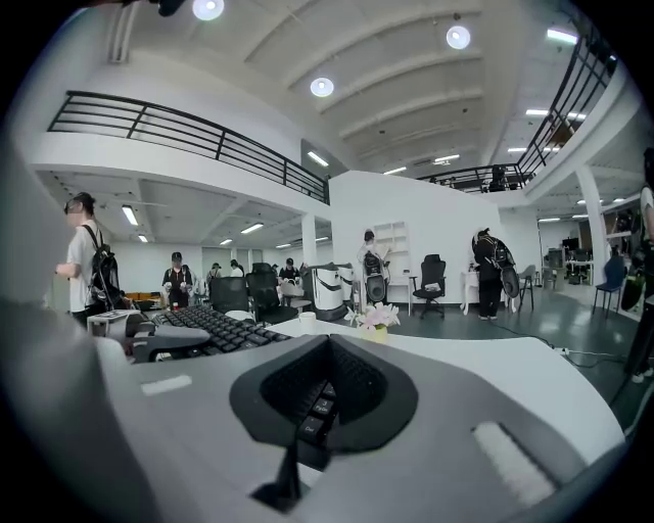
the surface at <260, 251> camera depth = 20.9 ft
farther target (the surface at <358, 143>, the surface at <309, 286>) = the surface at <358, 143>
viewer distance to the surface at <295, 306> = 7.4 ft
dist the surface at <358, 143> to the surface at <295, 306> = 19.5 ft
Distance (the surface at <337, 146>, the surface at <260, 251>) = 16.9 ft
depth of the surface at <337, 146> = 15.1 ft
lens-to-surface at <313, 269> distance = 9.2 ft
